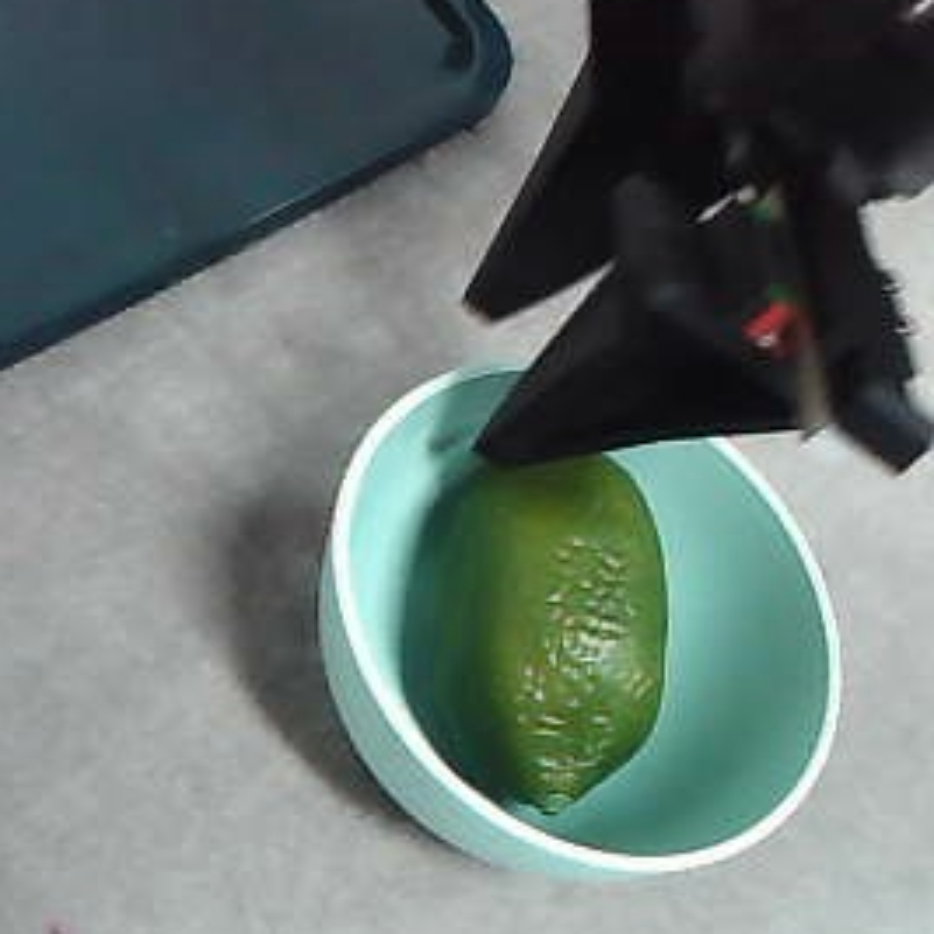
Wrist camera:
(1) Check the length of the dull green avocado. In cm, please. Leave out the unit.
Solution: 7.9
(2) How much is the width of the dull green avocado in cm? Leave out the unit.
Solution: 5.3
